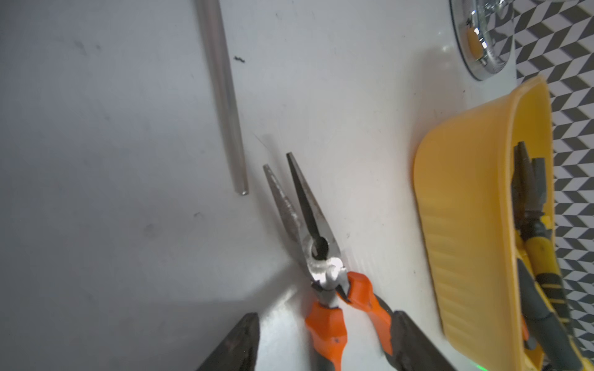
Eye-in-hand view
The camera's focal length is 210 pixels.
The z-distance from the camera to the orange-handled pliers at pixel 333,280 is 115mm.
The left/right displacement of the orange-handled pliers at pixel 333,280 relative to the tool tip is 10mm right.
